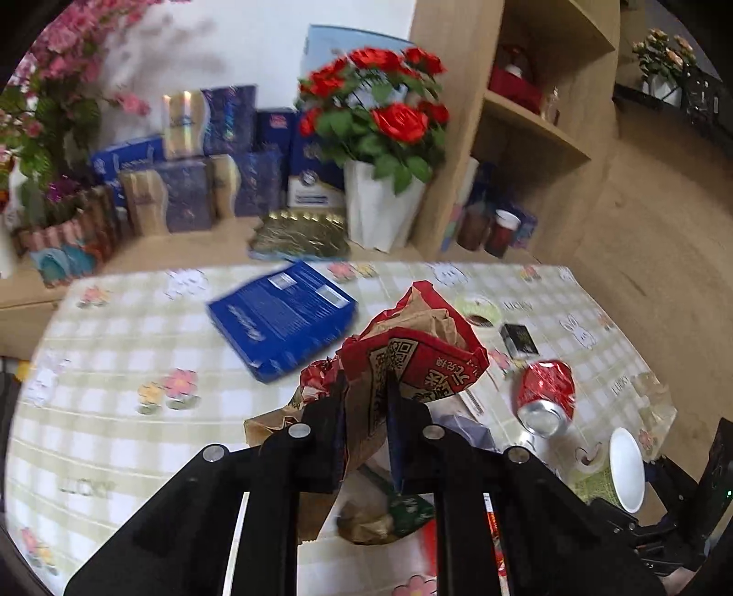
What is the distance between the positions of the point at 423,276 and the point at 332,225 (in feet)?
0.923

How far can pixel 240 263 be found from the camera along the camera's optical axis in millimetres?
491

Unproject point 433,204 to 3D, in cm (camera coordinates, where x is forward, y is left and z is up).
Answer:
(55.1, -14.3, 20.9)

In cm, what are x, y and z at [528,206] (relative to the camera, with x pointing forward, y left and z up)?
(74.9, -52.0, 31.1)

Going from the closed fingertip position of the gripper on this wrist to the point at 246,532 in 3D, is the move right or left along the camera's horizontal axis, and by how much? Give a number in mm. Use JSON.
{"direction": "left", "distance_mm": 24}

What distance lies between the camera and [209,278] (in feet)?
1.309

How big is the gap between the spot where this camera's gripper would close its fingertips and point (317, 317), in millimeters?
199

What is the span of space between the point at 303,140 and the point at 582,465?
2.702 feet

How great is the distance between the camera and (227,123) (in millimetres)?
455

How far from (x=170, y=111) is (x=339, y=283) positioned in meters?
0.527

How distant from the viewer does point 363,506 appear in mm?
197

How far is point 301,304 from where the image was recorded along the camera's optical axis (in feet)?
1.093

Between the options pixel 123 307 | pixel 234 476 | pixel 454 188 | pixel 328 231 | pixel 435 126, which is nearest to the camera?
pixel 234 476

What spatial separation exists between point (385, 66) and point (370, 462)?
49.3 centimetres

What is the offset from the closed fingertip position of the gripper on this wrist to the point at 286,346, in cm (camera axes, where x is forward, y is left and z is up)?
(15.2, 8.1, -0.8)

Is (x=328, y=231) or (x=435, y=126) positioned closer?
(x=435, y=126)

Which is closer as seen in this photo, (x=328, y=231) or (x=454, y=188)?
(x=454, y=188)

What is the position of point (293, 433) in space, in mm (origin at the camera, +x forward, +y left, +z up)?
(78, 22, -39)

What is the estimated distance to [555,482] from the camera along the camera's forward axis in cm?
5.1

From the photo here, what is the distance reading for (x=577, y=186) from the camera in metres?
0.560

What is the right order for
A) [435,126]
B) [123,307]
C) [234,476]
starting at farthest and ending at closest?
[435,126], [123,307], [234,476]

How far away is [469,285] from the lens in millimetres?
506

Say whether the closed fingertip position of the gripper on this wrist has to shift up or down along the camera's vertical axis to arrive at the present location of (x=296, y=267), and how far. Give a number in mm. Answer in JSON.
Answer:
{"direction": "up", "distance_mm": 88}

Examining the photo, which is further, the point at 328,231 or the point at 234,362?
the point at 328,231

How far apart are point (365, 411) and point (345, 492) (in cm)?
15.1

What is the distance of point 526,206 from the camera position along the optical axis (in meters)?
0.758

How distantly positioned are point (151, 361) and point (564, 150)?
1.021 m
